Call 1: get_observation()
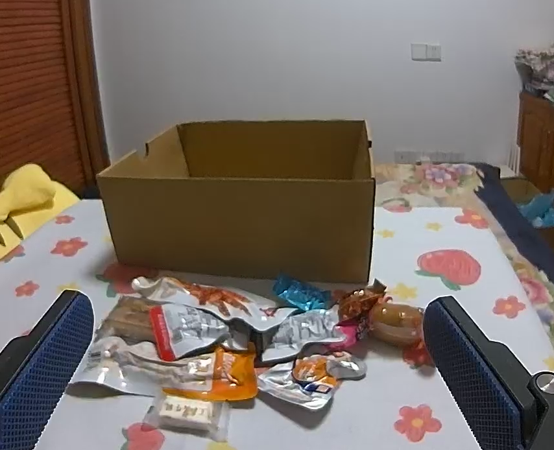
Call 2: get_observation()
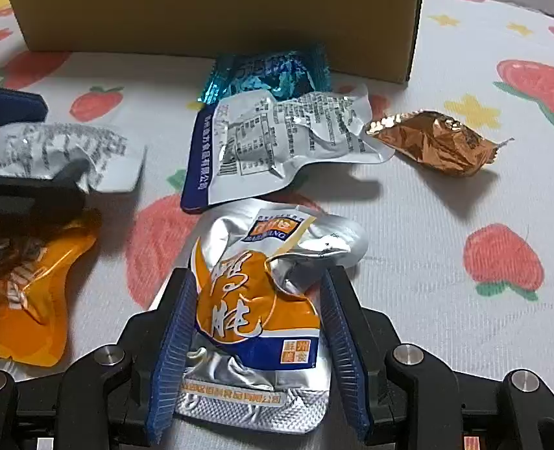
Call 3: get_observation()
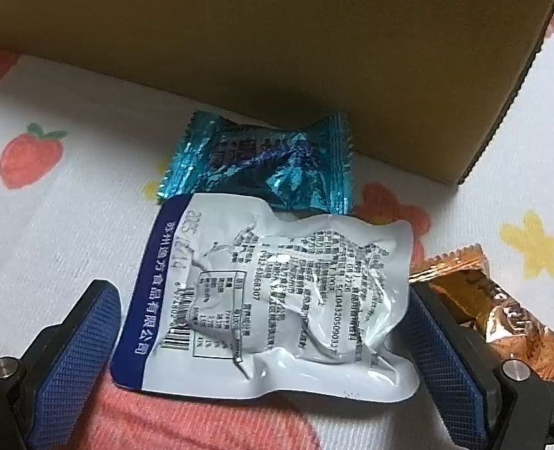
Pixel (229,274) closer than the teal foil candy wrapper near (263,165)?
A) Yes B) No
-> A
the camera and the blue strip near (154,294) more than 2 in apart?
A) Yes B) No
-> A
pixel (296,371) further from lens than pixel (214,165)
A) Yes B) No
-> B
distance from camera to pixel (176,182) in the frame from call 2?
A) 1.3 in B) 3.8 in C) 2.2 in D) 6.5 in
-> D
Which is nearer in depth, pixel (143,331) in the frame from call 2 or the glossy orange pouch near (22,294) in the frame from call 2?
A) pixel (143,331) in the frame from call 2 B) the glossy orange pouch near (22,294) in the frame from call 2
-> A
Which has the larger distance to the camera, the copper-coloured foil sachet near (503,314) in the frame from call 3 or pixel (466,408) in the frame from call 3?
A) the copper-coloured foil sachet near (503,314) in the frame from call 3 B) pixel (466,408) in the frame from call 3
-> A
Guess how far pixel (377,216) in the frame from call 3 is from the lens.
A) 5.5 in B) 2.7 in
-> A
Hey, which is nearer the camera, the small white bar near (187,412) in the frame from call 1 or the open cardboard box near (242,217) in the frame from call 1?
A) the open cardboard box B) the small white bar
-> B
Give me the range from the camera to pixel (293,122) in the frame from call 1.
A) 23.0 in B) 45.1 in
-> A
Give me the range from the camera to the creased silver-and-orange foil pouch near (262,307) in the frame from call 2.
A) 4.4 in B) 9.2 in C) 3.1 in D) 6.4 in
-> A
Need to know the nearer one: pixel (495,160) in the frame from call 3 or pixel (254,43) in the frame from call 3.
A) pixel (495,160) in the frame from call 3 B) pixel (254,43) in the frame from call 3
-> B
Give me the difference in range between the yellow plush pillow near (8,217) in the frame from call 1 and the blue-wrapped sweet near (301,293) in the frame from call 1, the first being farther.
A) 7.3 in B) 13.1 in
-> B
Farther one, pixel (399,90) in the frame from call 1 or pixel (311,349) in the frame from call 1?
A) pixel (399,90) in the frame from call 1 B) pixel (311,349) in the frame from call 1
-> A
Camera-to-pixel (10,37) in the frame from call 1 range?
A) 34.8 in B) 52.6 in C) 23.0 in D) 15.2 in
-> A
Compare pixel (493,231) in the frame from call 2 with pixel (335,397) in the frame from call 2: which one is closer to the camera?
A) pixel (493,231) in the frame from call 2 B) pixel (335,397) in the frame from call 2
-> B
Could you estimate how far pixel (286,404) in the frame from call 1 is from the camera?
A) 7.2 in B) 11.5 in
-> B
